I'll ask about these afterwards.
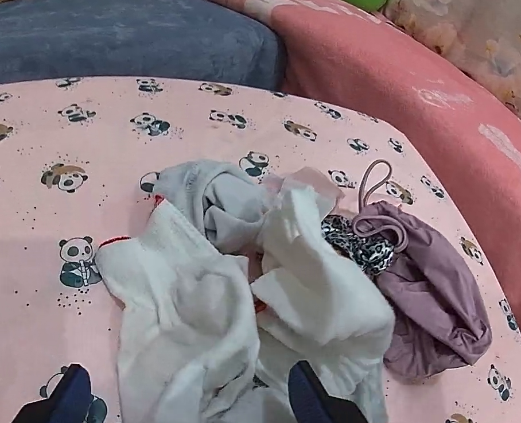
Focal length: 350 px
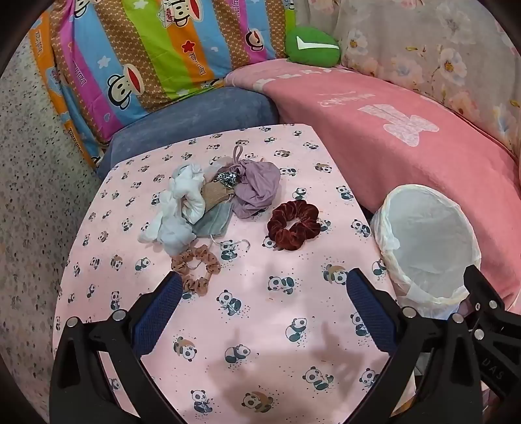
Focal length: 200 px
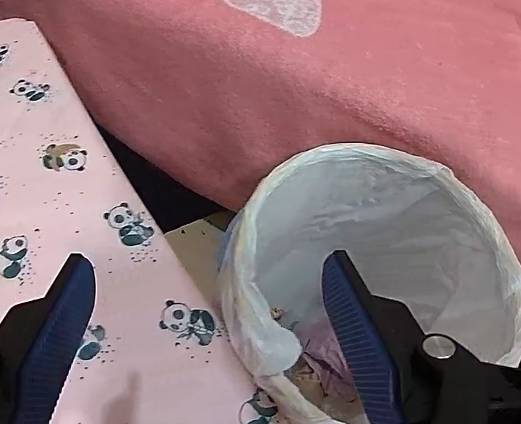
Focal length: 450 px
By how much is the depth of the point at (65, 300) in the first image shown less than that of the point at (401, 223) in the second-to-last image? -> 23.3 cm
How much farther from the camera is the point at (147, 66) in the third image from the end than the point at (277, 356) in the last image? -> 23.5 cm
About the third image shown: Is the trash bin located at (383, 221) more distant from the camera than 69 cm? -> no
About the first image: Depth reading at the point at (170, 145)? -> approximately 27.3 cm
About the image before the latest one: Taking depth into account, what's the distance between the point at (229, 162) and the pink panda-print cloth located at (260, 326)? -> approximately 30.2 cm
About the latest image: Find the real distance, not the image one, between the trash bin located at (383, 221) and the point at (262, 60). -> approximately 19.3 cm
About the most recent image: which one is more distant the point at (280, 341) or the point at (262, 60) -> the point at (262, 60)
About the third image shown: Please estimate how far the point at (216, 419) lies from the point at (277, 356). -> approximately 5.1 cm
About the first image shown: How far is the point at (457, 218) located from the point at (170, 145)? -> approximately 31.1 cm
